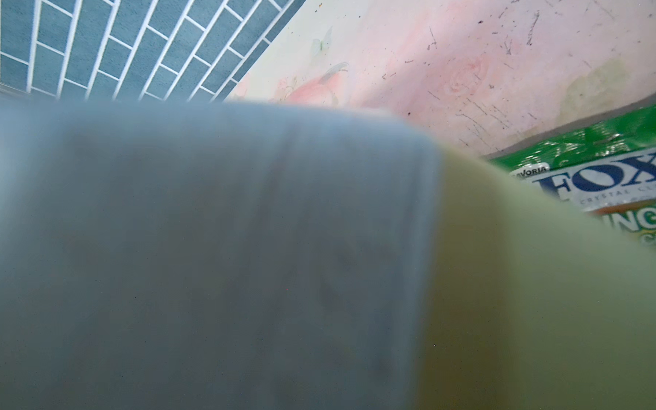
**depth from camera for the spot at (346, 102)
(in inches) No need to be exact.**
13 inches.

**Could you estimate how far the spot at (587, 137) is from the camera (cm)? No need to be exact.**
16 centimetres.

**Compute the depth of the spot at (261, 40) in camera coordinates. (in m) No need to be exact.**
0.52 metres.

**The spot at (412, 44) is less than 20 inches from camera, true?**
Yes.

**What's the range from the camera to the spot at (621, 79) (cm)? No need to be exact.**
17 centimetres.

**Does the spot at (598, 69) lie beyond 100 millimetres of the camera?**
Yes.

